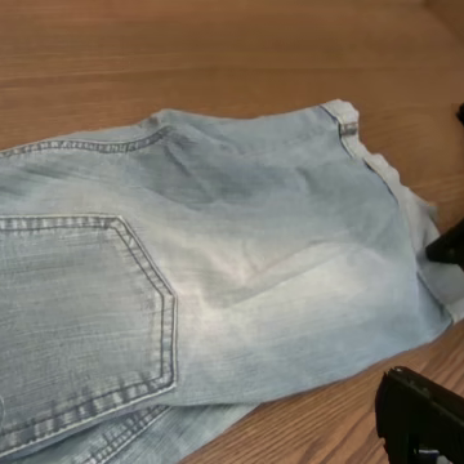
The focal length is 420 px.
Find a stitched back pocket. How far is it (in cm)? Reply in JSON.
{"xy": [62, 300], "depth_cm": 24.0}
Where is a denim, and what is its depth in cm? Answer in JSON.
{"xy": [169, 266], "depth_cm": 28.4}
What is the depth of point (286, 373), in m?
0.304
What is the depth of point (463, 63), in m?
0.780
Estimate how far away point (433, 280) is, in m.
0.401
